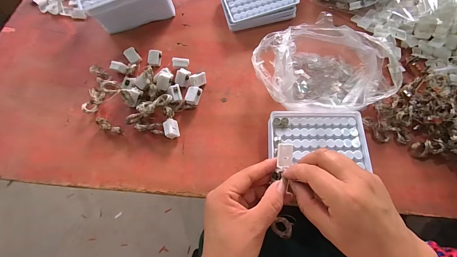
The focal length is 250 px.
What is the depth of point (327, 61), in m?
0.379
